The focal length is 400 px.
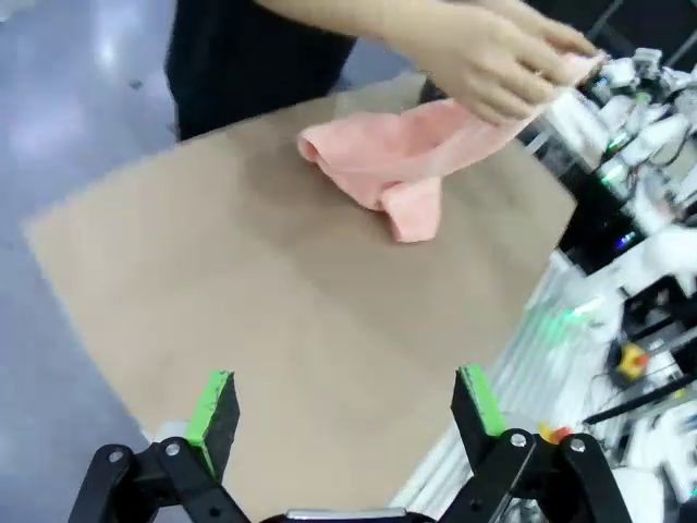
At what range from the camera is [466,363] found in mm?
599

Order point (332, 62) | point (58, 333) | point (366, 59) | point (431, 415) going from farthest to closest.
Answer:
point (366, 59) → point (58, 333) → point (332, 62) → point (431, 415)

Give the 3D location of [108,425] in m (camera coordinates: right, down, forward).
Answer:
(-0.773, 0.508, 1.050)

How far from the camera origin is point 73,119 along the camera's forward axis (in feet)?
4.890

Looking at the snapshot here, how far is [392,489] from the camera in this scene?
0.455 meters

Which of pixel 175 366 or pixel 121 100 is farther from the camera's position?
pixel 121 100

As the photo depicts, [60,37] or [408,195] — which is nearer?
[408,195]

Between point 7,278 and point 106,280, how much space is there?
3.750ft

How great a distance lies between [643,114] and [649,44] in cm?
192.4

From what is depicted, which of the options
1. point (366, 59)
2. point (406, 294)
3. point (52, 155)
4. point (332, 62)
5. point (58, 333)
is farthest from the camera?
point (366, 59)

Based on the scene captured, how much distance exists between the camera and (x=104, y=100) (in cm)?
161.9

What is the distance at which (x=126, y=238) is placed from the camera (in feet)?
1.568

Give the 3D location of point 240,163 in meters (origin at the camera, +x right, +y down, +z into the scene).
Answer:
(-0.175, -0.170, 0.616)

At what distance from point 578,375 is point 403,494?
0.604 m

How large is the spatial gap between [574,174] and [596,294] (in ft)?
3.981

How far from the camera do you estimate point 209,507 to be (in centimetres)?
7.7

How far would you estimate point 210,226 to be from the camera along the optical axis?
54.2 cm

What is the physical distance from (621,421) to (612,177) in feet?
4.498

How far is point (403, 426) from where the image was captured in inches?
19.96

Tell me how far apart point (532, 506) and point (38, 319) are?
5.070ft

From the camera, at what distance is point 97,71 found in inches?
66.56

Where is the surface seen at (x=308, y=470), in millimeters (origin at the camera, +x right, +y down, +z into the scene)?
(-46, 242, 433)

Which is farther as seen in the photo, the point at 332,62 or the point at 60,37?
the point at 60,37
